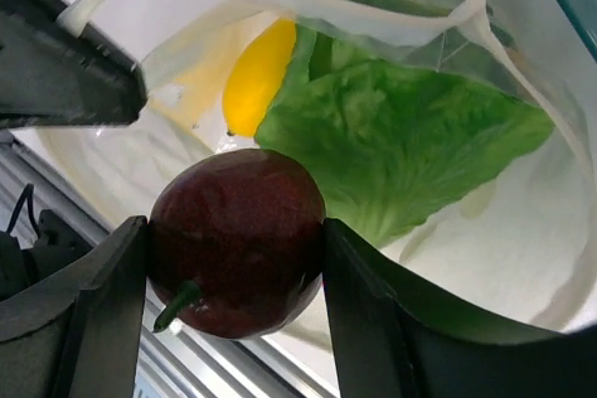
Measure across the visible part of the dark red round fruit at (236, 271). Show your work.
Actual span ≈ 5.3 cm
Endpoints: (236, 150), (236, 339)
Span in pixels = 339 − 150 = 189 px
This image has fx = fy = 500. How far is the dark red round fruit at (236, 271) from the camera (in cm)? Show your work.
Distance from the camera = focal length × actual span ÷ span in pixels = 500 × 5.3 ÷ 189 = 14.0 cm
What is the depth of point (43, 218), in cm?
63.2
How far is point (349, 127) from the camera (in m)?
0.19
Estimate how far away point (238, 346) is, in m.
0.42
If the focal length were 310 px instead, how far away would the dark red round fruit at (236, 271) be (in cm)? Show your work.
Distance from the camera = focal length × actual span ÷ span in pixels = 310 × 5.3 ÷ 189 = 8.7 cm
